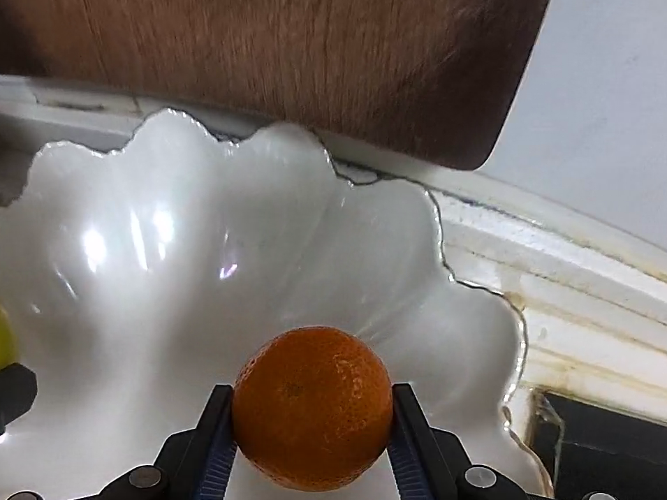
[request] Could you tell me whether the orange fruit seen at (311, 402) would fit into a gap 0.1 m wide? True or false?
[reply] True
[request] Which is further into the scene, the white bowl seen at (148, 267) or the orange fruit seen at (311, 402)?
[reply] The white bowl
